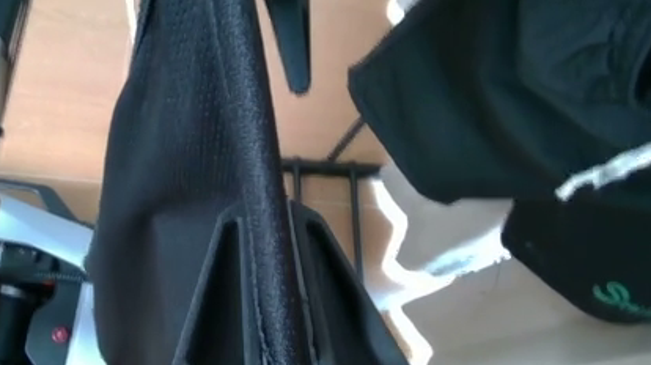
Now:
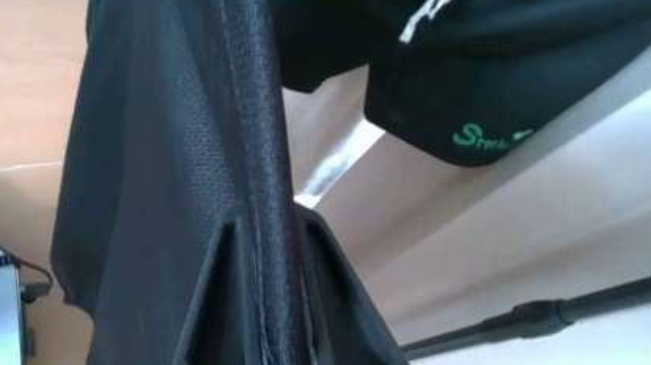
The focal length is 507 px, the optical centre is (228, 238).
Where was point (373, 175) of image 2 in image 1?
[497, 282]
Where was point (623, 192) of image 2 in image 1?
out of view
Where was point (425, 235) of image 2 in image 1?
[538, 364]
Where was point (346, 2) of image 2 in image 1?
[507, 143]
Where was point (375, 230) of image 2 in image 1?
[485, 337]
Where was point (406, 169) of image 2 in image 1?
[534, 290]
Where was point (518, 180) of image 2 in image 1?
out of view
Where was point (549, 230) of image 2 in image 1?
out of view
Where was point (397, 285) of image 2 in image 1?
out of view
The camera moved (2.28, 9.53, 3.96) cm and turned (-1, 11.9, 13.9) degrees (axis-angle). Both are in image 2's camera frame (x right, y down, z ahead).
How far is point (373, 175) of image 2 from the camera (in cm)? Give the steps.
Match in image 1: (497, 282)
Lens distortion: small
Without the rotation = (497, 282) rotated by (1, -11.9, -13.9) degrees = (376, 222)
Shift in y = 222 - 175 = 47 px
Pixels from centre = 222 - 238 = -16 px
Depth = (focal length * move down - pixels from centre * move ahead) / shift = (507 * 9.53 - (-16) * 3.96) / 47 = (4831.71 - (-63.36)) / 47 = 4895.07 / 47 = 104.2 cm
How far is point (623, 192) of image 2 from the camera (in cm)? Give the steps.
Match in image 1: out of view, so can't triangulate
Depth by eye ~ 59.2 cm
